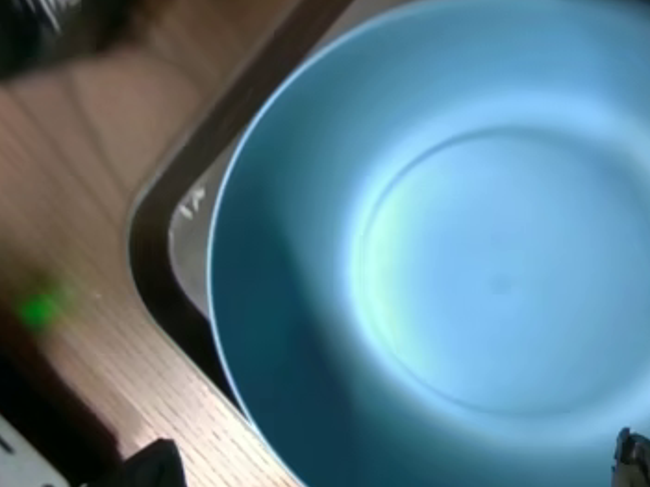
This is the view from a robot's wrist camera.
What's the range from the camera to the point at 426,241? Round it. Spell it out. -> twenty-four centimetres
depth from camera for the point at 476,386
Round it. Spell it out. -> twenty-five centimetres
How far away does the point at 54,399 sit from the point where this was shot? Round it. Spell it out. -> thirty-five centimetres
What depth would a depth sensor at the camera report for the point at 63,108? Round it. Spell it out. -> twenty-nine centimetres
what is distance of the point at 169,465 to the camera
Round it. Spell it out. -> nine centimetres
The point at 580,250 — depth? Round it. Spell it out. -> twenty-two centimetres
Less than 10 centimetres from the camera: is that where the point at 321,426 is? Return a boolean. -> false
